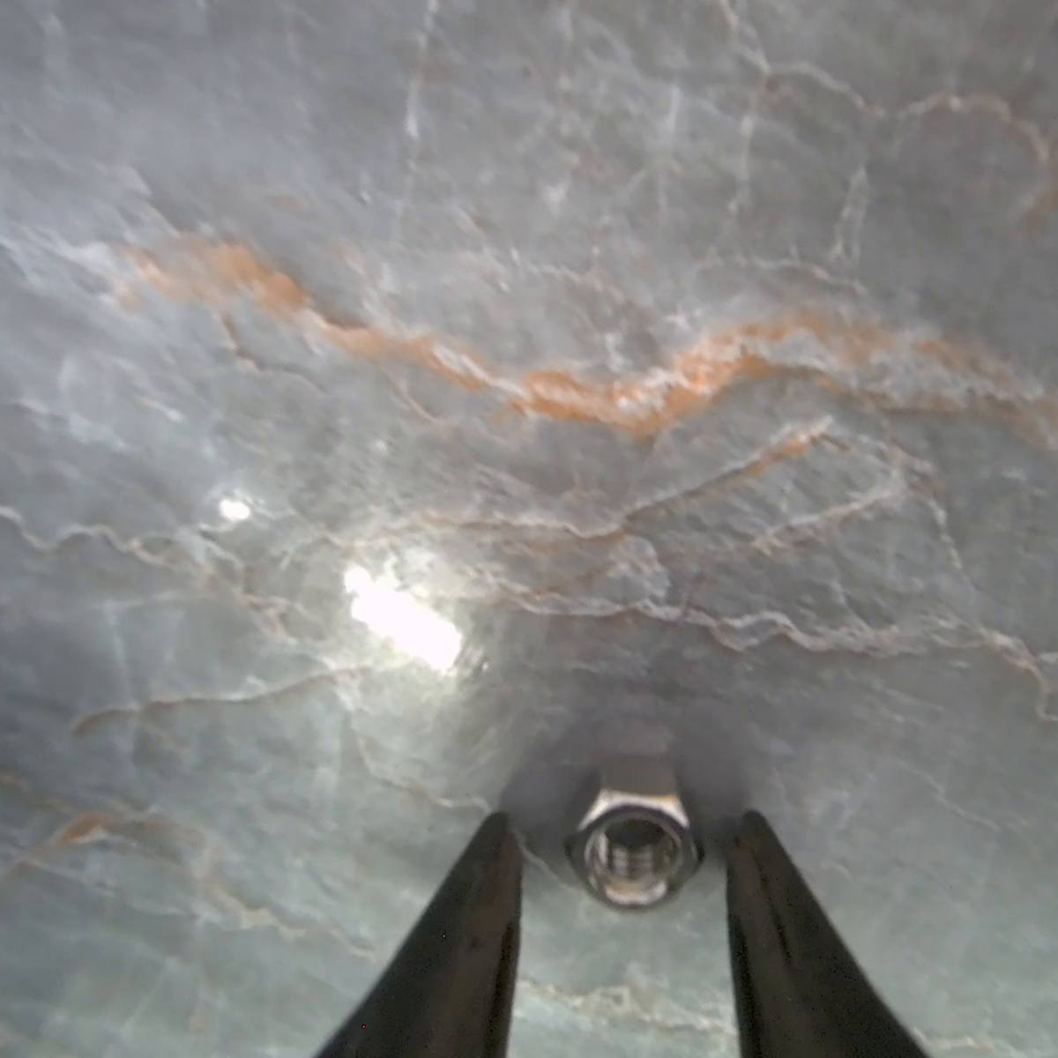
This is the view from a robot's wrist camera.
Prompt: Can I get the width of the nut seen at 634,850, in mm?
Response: 19 millimetres

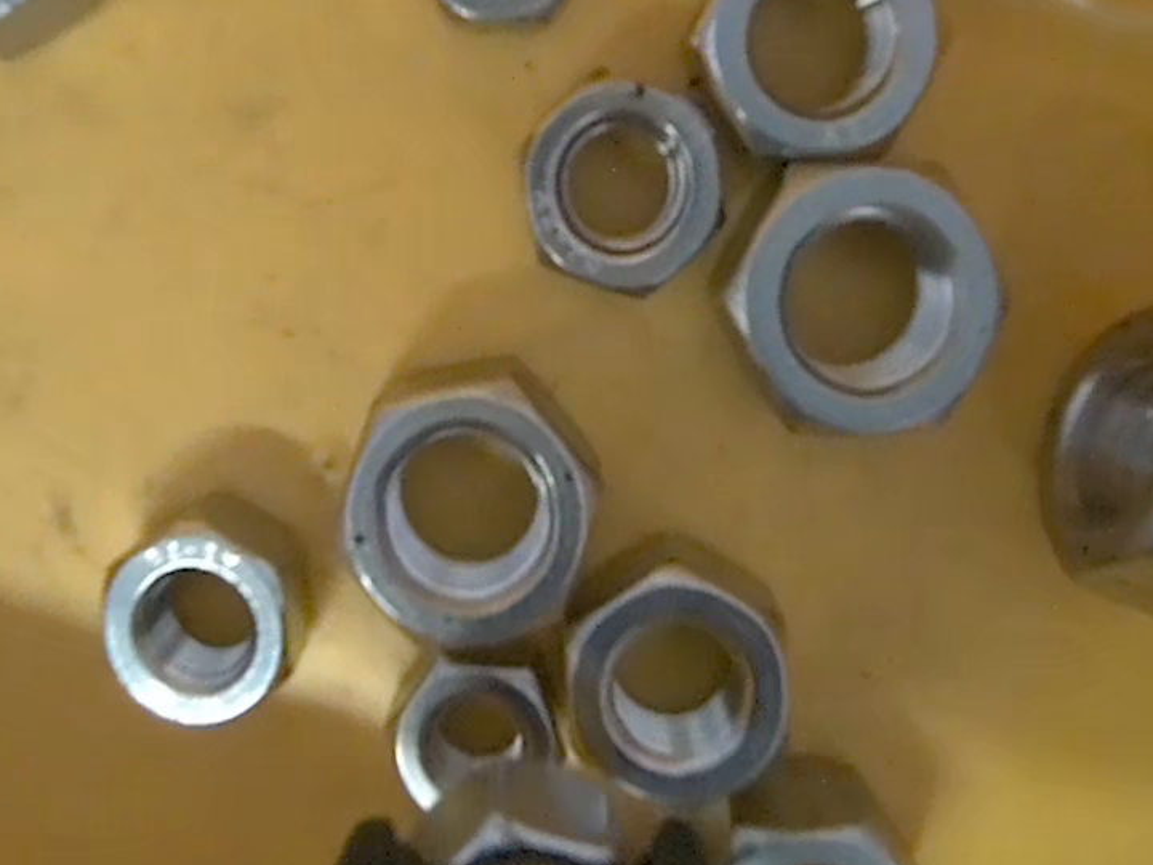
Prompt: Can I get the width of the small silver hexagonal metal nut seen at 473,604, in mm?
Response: 23 millimetres

